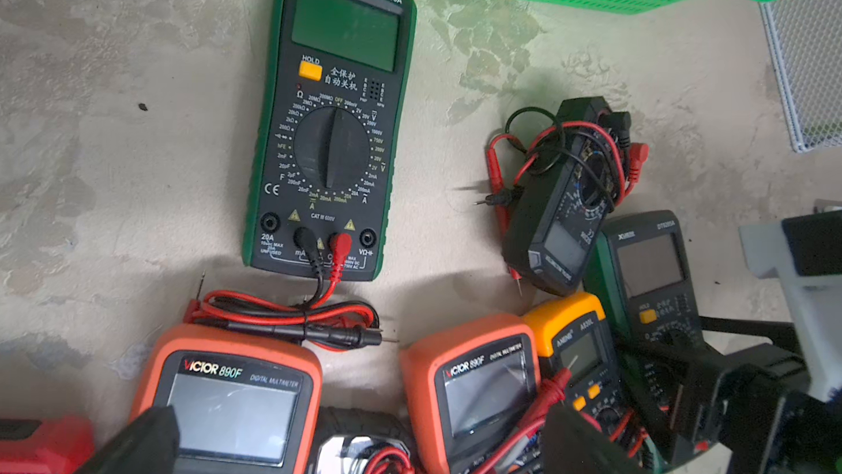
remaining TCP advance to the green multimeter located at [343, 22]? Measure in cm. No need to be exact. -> 18
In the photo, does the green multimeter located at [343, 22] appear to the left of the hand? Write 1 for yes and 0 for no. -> 1
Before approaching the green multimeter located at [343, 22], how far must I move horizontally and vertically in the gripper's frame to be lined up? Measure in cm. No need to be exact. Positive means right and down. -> -1, -8
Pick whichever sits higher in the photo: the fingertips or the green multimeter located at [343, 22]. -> the green multimeter located at [343, 22]
